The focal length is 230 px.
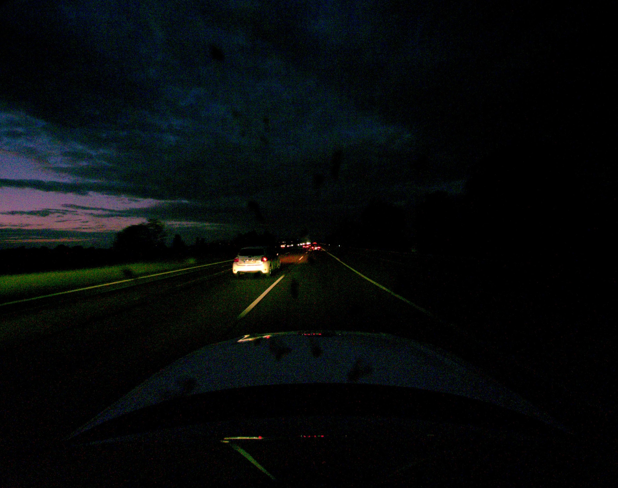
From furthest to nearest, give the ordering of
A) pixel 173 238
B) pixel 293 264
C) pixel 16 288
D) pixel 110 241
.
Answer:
pixel 173 238 → pixel 110 241 → pixel 293 264 → pixel 16 288

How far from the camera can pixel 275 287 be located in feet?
27.4

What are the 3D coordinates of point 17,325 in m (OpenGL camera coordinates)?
(-4.64, -1.28, -3.62)

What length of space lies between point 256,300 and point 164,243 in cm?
5390

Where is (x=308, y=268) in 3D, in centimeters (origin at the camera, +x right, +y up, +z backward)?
(-28, -162, -1487)

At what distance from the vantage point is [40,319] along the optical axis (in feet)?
12.9

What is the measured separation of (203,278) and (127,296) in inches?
160

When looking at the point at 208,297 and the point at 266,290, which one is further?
the point at 266,290

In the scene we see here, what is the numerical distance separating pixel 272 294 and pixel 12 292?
8194 millimetres

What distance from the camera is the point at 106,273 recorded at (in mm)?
10722

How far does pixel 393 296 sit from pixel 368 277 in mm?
3794

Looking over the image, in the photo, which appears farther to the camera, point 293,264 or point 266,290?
point 293,264

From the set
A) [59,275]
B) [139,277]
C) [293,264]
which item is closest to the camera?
[59,275]

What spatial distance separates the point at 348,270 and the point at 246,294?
722 centimetres

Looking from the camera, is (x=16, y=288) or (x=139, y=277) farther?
(x=139, y=277)

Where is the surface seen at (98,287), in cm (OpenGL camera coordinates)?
(-846, -172, -911)

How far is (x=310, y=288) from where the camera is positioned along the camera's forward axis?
25.8 feet

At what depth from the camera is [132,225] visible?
43.2 meters

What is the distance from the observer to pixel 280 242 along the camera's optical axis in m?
77.2

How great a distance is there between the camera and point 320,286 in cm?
838

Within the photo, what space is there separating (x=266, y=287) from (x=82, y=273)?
8075mm

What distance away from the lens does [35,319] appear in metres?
3.87

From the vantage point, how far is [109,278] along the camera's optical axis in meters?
10.7
